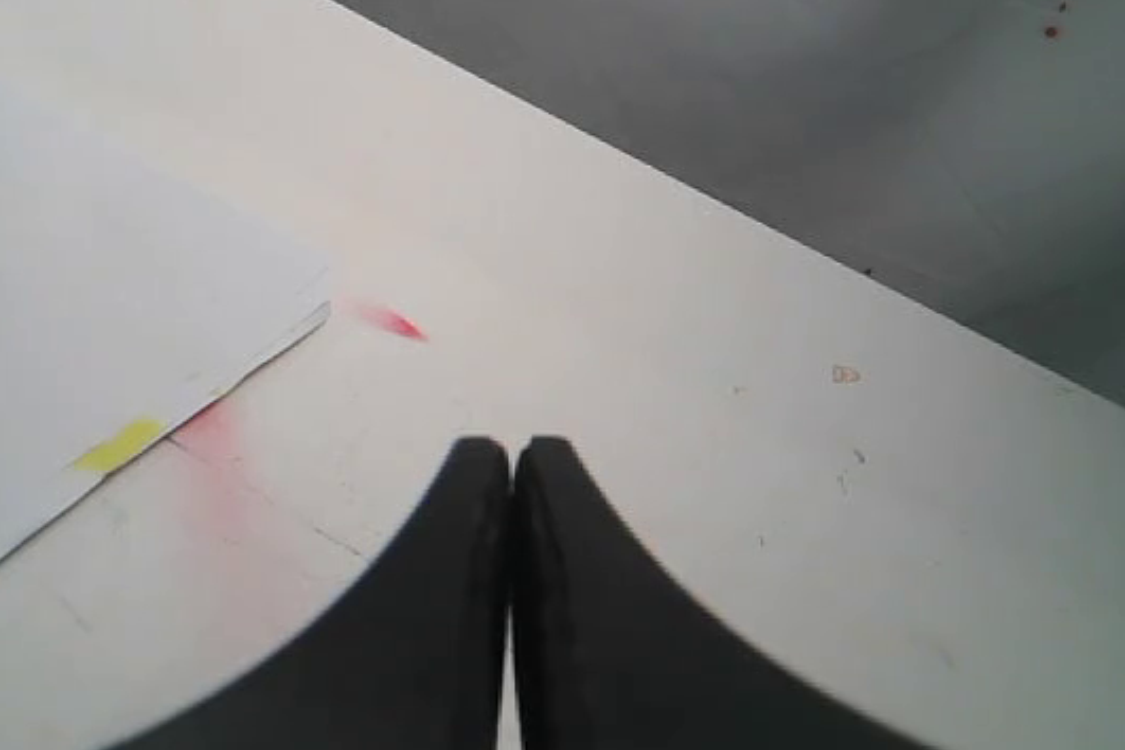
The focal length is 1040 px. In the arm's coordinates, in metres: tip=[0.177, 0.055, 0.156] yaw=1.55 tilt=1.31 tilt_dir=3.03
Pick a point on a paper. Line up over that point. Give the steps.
Paper: at (39, 301)
Going straight down, the gripper lands: below the image
Error right in the image ≈ -0.109 m
Error up in the image ≈ 0.222 m
Image right, in the arm's axes = (cos(yaw), sin(yaw)) = (cos(1.55), sin(1.55)) = (0.021, 1.000)
Image up, in the arm's axes = (-sin(yaw), cos(yaw)) = (-1.000, 0.021)
Move = error right · image right + error up · image up = -0.109 · (0.021, 1.000) + 0.222 · (-1.000, 0.021) = (-0.224, -0.104) m
Target = tip + move = (0.177, 0.055) + (-0.224, -0.104) = (-0.047, -0.049) m
Distance to move = √((-0.224)² + (-0.104)²) = 0.247 m
Lined up already (within 0.02 m)? 0.247 ≥ 0.02, so no
